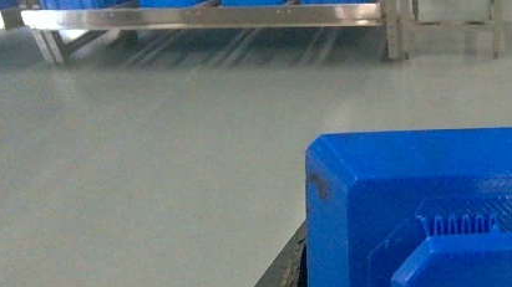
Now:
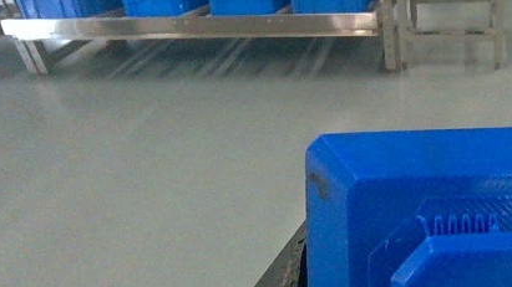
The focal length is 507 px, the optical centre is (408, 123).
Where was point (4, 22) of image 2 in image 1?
[24, 13]
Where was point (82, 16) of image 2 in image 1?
[99, 7]
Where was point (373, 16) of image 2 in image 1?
[377, 7]
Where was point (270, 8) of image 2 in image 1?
out of view
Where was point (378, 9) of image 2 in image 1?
[381, 0]
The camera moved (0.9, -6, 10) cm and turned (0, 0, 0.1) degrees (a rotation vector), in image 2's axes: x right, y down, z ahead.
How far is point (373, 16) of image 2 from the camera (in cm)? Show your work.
Same point in image 1: (377, 7)
Lens distortion: small
With the camera's turn undone = (377, 7) rotated by (0, 0, -0.1) degrees = (377, 7)
Shift in y = 7 - 16 = -9 px, too small to triangulate
Depth ≈ 219.6 cm
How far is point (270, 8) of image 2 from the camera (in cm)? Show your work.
Same point in image 1: out of view, so can't triangulate
Depth ≈ 226.2 cm
